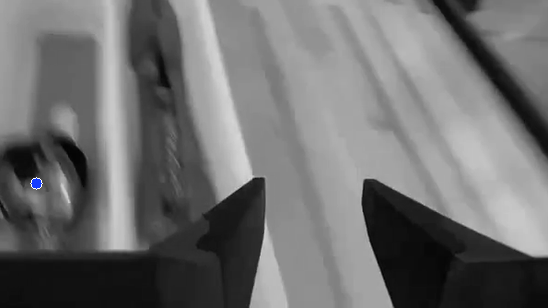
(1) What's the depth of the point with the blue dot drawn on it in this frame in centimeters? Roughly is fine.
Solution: 14 centimeters
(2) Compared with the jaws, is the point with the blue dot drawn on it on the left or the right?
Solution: Left
